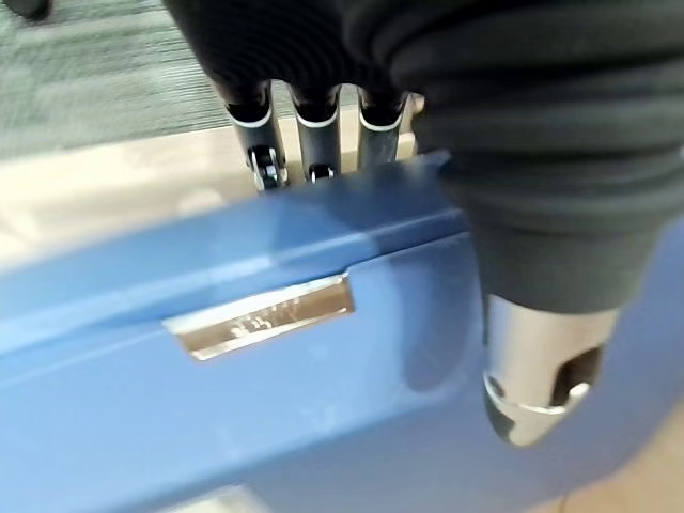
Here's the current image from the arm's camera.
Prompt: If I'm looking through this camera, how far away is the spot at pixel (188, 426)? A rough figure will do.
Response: 10 cm

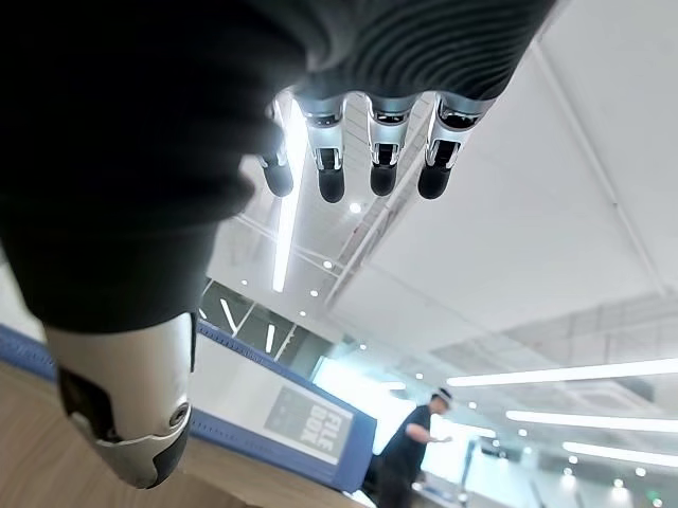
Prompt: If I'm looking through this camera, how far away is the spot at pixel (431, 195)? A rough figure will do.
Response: 20 cm

